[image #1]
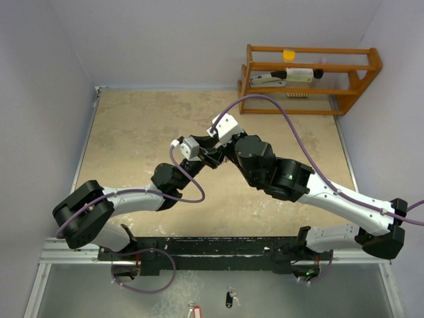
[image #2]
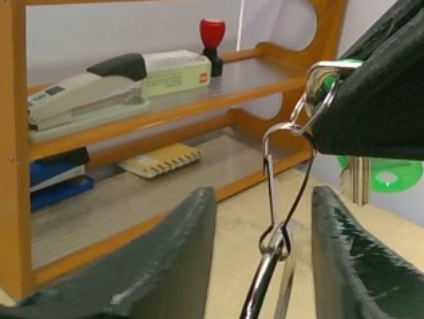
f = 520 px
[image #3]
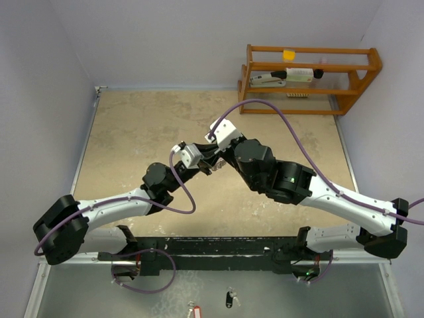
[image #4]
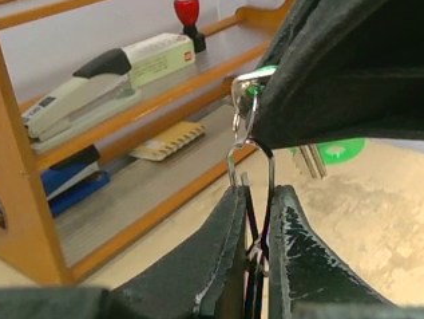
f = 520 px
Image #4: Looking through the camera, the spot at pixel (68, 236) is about six hundred seventy-three millimetres away.
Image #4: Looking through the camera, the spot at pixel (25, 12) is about four hundred fifty-two millimetres away.
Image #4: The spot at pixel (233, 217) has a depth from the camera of one hundred sixteen millimetres.
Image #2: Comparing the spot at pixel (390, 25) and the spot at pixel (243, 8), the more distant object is the spot at pixel (243, 8).
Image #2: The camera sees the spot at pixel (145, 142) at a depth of eight hundred eighteen millimetres.
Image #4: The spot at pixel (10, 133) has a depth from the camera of four hundred seventy-nine millimetres.
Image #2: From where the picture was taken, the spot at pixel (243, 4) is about eight hundred sixty-seven millimetres away.
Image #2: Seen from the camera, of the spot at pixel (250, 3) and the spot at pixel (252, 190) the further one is the spot at pixel (250, 3).
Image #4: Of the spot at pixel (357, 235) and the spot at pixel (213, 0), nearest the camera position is the spot at pixel (357, 235).
